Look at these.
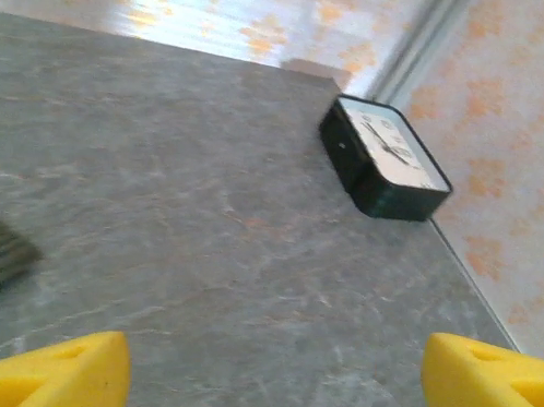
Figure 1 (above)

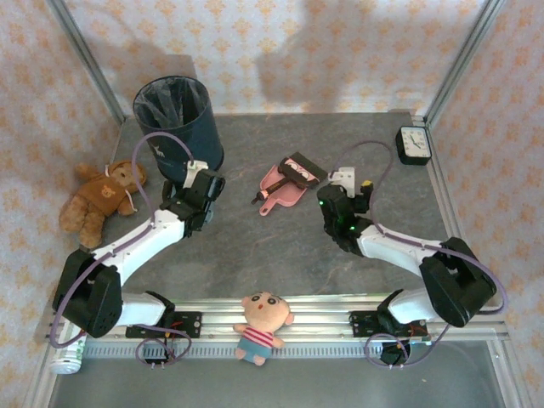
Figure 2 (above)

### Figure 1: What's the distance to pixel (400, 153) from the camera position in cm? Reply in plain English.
Roughly 44 cm from the viewpoint.

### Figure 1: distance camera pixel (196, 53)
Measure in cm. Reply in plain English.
I'd say 49 cm.

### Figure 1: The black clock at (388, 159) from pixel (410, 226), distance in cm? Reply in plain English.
Estimated: 7 cm.

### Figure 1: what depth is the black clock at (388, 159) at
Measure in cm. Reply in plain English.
Roughly 42 cm from the viewpoint.

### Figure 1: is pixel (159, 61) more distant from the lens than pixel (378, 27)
no

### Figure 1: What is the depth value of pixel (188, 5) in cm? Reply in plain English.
I'd estimate 46 cm.

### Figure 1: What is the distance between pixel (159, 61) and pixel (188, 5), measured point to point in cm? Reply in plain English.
Estimated: 7 cm.

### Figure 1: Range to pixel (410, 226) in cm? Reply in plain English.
Estimated at 42 cm.

